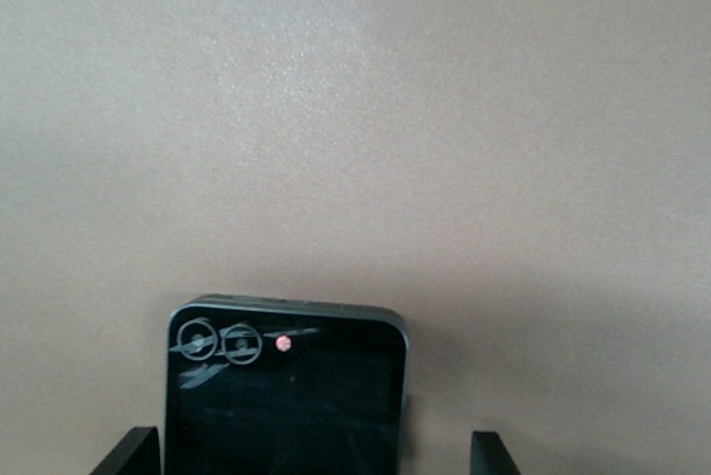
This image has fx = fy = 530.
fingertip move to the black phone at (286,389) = Left 0.9 cm, then up 2.1 cm, then back 0.7 cm
